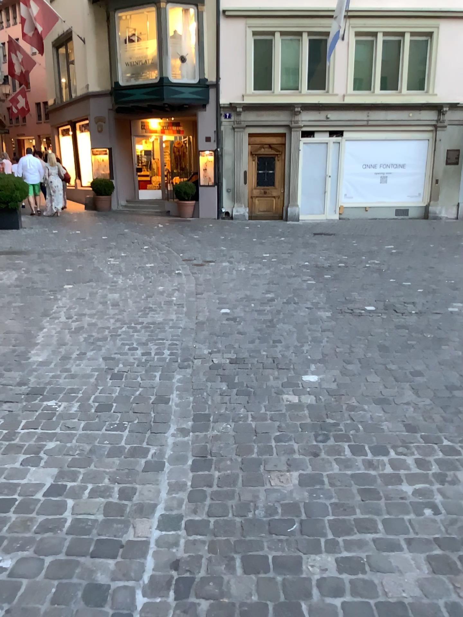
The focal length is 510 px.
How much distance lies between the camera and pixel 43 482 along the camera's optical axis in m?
2.16

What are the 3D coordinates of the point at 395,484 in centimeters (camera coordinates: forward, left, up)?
(211, -68, -75)

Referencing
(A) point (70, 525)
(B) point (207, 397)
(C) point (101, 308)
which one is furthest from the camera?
(C) point (101, 308)

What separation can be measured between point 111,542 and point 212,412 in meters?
1.08

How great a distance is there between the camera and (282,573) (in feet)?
5.47

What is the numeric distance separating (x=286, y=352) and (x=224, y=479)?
1.63 m

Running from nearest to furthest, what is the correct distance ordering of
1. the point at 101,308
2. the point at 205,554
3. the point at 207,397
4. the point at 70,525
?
the point at 205,554, the point at 70,525, the point at 207,397, the point at 101,308

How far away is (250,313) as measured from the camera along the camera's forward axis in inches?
185

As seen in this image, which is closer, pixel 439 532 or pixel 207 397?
pixel 439 532

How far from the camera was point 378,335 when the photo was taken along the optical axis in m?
4.06

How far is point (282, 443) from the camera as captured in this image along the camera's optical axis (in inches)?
97.1

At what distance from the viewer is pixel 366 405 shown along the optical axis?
2.84m

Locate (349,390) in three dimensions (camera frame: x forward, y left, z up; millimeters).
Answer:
(3041, -708, -527)

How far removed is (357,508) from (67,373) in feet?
6.75

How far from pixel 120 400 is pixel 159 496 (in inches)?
37.8

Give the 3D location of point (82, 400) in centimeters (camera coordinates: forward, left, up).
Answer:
(293, 85, -56)

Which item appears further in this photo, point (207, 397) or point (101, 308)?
point (101, 308)

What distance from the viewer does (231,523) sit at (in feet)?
6.28

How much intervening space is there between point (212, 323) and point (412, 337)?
163cm

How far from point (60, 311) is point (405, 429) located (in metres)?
3.25

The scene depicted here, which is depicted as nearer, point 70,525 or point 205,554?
point 205,554

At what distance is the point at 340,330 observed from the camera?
4.19 meters

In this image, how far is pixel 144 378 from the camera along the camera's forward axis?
3.26 metres
